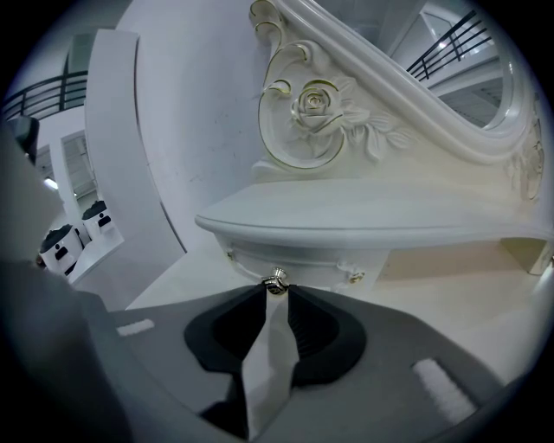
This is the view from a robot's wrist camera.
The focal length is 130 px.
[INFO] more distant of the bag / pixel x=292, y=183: no bag in this image
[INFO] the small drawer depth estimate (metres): 0.107
